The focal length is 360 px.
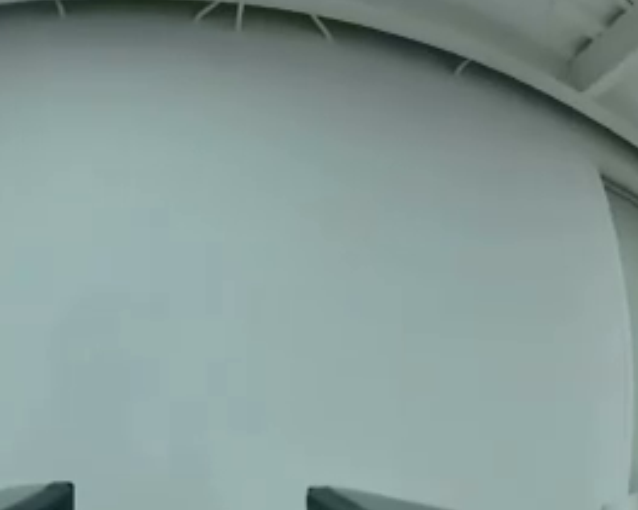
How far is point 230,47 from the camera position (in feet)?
4.200

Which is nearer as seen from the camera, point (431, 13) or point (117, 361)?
point (117, 361)

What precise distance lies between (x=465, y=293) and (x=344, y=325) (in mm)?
468

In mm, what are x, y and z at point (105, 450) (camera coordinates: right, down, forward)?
(-504, 489, 710)

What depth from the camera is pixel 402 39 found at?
161.7 cm

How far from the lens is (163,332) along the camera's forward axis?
2.843 ft

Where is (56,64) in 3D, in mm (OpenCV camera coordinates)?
(-846, -727, 1015)

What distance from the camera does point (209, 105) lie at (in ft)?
3.787

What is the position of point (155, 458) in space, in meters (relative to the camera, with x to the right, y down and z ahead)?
(-0.380, 0.510, 0.757)

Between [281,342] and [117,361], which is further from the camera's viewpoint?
[281,342]

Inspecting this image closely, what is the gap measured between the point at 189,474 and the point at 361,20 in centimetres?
166.3

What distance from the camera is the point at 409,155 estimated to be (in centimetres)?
137.5

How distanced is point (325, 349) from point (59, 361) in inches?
28.62

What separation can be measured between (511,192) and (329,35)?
932mm

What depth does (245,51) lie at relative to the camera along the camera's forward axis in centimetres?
129.2

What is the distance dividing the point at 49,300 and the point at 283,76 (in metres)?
1.096

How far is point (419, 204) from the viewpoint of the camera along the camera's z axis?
131.5 centimetres

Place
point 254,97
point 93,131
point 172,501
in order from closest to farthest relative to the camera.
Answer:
point 172,501
point 93,131
point 254,97

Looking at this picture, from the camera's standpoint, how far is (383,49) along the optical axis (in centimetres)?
154.6

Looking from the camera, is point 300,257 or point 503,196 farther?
point 503,196

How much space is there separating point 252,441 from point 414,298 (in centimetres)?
65.2

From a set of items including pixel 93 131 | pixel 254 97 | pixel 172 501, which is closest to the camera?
pixel 172 501

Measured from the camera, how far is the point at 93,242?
868mm
